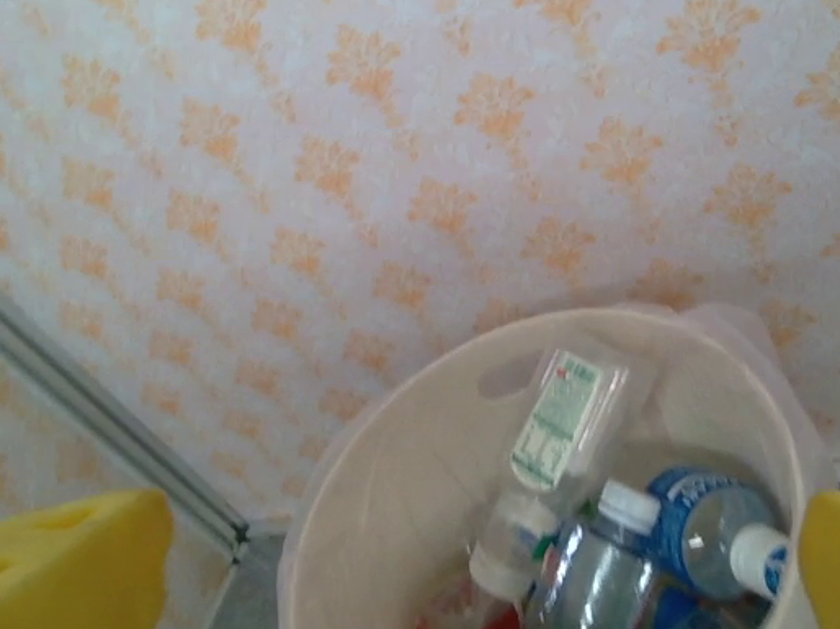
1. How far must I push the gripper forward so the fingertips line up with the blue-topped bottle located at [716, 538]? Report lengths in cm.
17.3 cm
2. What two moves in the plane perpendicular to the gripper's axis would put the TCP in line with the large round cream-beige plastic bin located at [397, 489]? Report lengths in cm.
left: 5.8 cm, then down: 23.5 cm
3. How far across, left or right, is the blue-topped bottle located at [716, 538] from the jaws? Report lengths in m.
right: 0.121 m
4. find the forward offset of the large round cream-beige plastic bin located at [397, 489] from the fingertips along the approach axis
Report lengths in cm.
24.9 cm
